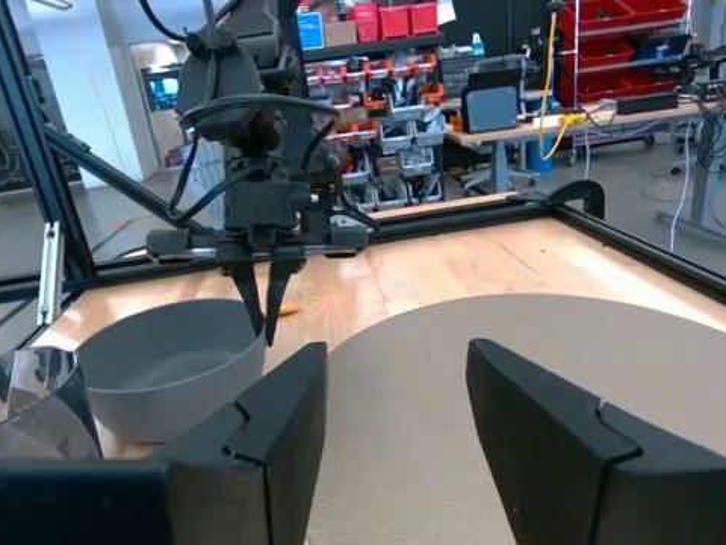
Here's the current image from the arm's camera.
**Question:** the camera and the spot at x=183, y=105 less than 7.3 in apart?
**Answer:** nope

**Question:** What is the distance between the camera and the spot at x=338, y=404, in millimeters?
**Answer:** ~392 mm

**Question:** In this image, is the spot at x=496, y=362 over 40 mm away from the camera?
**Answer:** yep

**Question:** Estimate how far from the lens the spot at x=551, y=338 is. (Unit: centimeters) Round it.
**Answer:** ~44 cm

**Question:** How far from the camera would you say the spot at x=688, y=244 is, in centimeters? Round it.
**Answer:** ~267 cm

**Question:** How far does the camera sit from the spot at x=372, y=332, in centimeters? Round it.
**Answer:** ~50 cm

